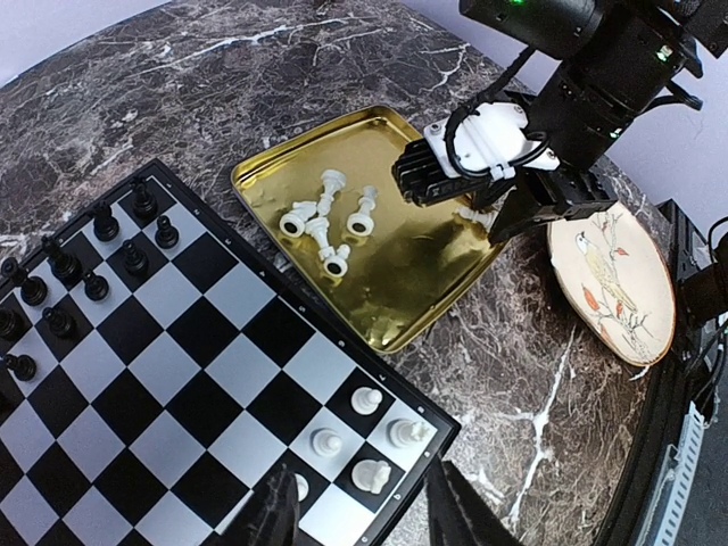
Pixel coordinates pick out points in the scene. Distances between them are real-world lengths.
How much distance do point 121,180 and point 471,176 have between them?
24.8cm

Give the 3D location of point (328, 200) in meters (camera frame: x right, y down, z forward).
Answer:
(-0.019, -0.054, 0.282)

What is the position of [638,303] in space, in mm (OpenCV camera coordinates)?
(298, 30, 333)

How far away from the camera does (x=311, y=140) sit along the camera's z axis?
0.311 metres

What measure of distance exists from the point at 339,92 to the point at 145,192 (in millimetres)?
219

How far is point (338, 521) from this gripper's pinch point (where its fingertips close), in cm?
12.4

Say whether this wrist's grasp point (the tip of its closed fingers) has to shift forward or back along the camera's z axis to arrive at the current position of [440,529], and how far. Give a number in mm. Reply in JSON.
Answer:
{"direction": "back", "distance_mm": 25}

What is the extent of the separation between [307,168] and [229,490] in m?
0.235

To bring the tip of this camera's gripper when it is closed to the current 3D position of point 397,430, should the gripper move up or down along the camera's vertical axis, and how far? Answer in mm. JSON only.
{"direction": "down", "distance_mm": 35}

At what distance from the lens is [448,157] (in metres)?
0.199

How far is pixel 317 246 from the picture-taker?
0.271m

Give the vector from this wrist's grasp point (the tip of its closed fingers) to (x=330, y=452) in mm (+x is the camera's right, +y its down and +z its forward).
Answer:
(-15, 42, 104)

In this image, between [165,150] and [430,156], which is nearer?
[430,156]

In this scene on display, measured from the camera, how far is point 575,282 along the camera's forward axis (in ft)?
1.029

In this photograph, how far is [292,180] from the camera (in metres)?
0.293

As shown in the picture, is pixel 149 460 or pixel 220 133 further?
pixel 220 133

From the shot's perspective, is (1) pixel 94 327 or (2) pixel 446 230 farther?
(2) pixel 446 230

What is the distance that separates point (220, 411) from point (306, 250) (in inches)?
4.83

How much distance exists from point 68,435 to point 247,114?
282 mm

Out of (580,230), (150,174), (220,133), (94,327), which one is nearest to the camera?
(94,327)

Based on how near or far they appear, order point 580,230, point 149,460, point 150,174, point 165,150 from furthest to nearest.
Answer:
point 580,230 > point 165,150 > point 150,174 > point 149,460

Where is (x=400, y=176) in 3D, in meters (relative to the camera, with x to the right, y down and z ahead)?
(0.025, -0.053, 0.208)

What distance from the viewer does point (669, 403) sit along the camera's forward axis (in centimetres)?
30.3

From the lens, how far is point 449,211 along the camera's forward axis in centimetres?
32.1

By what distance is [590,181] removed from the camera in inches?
8.59

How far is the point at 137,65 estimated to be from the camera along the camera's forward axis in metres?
0.312

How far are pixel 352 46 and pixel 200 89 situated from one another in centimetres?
19.1
